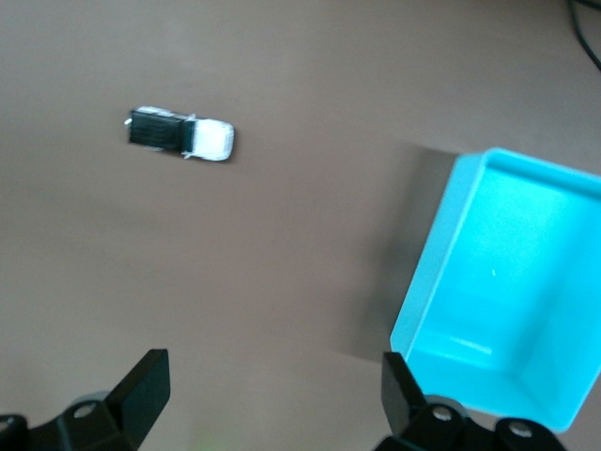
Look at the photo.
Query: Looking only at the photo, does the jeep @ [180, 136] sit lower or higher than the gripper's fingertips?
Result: higher
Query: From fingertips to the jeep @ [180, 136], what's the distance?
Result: approx. 366 millimeters
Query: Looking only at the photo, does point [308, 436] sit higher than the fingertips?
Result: no
